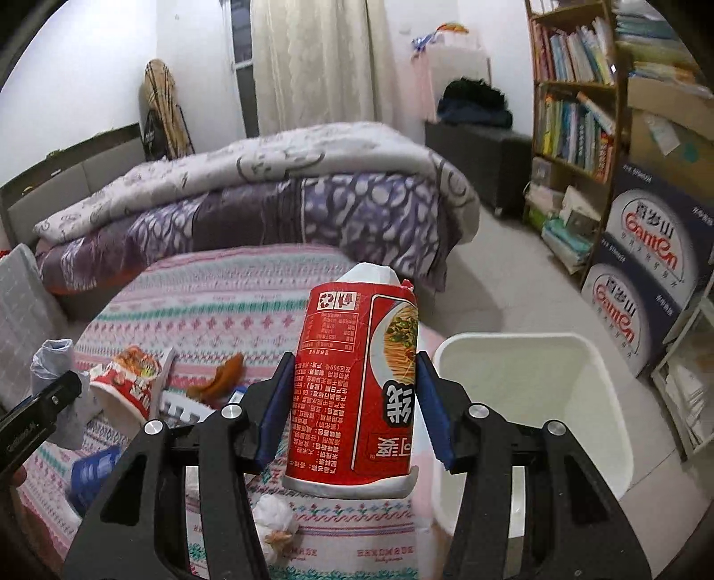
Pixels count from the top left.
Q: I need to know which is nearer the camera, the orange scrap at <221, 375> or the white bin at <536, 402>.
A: The orange scrap.
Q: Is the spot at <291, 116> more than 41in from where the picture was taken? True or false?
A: True.
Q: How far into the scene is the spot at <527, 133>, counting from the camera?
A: 121.8cm.
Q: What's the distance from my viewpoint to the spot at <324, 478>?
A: 8.1cm.
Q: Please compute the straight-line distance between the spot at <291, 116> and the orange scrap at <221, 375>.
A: 251.4cm.
